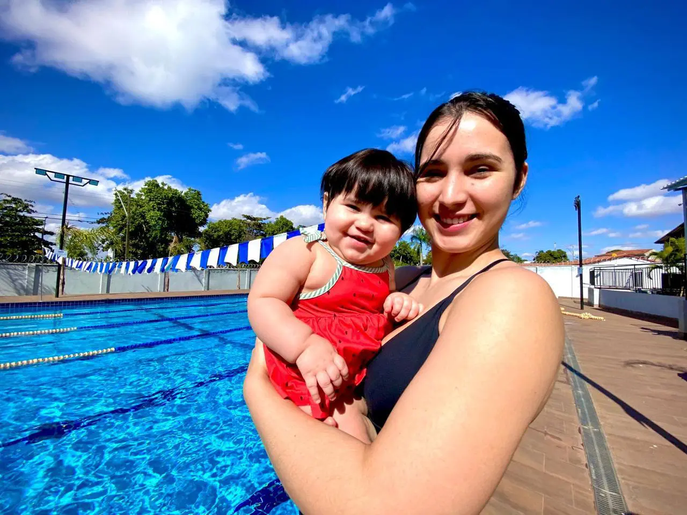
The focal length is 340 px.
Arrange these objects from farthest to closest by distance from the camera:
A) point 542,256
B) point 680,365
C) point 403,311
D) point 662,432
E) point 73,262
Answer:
1. point 542,256
2. point 73,262
3. point 680,365
4. point 662,432
5. point 403,311

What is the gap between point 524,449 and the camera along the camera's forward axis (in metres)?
3.40

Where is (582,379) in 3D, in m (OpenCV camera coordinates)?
(3.89, 1.99, 5.60)

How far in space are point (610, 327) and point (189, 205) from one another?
102 feet

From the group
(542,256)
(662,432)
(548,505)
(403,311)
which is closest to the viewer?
(403,311)

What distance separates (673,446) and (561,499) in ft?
5.88

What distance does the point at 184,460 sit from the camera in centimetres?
418

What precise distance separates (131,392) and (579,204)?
22.0 meters

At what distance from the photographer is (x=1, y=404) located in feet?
17.6

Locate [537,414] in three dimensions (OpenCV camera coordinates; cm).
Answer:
(44, 36, 79)

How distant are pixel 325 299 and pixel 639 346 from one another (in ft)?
32.9

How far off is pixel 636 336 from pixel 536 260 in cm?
6334

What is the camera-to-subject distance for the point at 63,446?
432 cm

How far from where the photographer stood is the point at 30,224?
34531 millimetres

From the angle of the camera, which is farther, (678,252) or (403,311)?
(678,252)

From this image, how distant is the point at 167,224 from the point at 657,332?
31696mm

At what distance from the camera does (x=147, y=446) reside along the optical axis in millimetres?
4434

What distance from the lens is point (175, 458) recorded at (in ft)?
13.8

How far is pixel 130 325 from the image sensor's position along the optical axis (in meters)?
11.4

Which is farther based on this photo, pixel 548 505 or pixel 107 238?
pixel 107 238

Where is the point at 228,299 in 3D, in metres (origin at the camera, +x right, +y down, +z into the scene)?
(-6.81, 2.46, 20.33)

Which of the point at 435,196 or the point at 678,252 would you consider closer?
the point at 435,196

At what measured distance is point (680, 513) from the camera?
245cm
